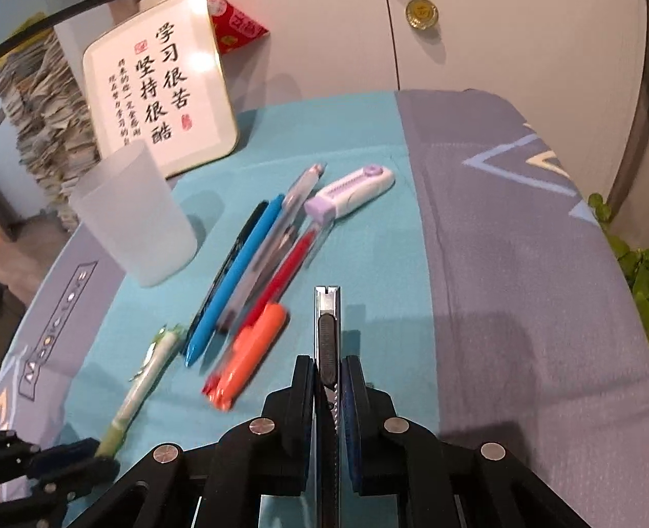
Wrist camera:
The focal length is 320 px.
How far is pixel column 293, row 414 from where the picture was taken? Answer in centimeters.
8.7

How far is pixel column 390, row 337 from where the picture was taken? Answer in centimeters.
16.2

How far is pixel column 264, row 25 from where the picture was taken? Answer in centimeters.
47.8

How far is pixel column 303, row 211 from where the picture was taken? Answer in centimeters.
24.5

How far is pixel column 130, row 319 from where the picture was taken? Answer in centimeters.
20.9

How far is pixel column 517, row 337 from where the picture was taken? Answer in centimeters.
14.4

